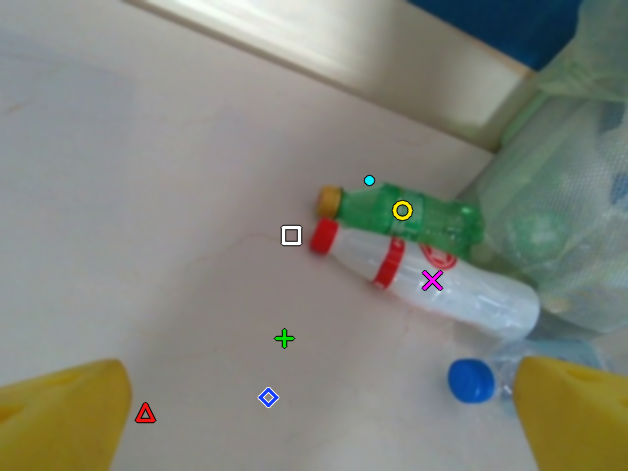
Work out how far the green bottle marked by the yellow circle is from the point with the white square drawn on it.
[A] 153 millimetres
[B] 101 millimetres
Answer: B
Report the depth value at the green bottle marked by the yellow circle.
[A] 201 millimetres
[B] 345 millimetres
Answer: B
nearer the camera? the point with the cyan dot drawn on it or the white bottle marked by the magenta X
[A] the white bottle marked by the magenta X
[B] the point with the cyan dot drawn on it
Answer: A
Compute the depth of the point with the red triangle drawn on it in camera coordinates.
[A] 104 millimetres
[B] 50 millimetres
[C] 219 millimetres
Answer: C
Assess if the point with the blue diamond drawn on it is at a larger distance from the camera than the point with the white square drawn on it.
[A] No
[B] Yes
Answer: A
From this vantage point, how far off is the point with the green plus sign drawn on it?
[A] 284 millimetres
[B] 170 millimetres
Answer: A
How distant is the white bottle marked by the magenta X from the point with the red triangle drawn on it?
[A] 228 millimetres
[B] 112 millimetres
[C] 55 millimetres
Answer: A
